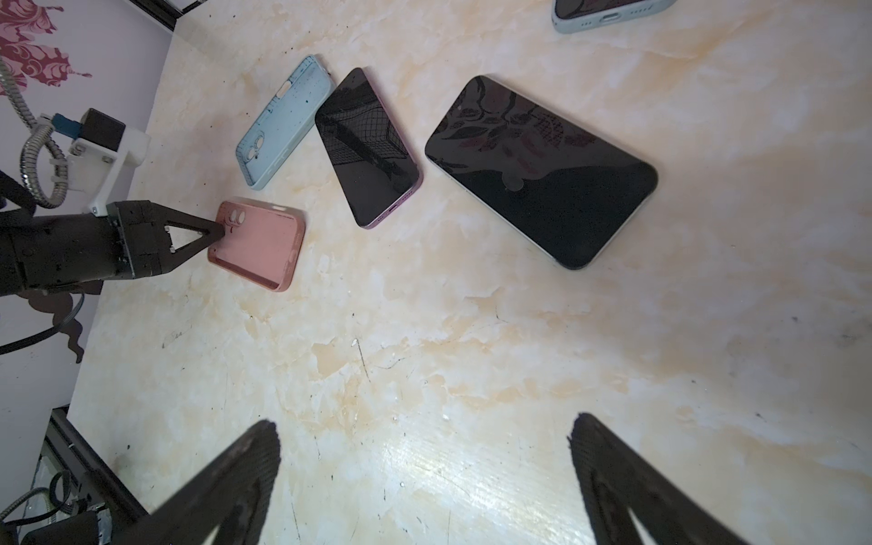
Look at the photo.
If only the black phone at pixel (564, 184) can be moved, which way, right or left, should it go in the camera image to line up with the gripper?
Left.

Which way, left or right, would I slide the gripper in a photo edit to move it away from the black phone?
Left.

